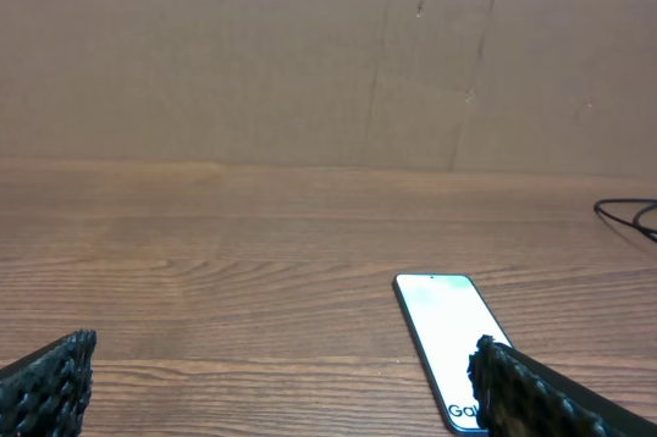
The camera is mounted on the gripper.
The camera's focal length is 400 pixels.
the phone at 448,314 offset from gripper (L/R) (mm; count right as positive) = +136
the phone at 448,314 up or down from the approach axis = down
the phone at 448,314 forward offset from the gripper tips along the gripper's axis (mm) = 197
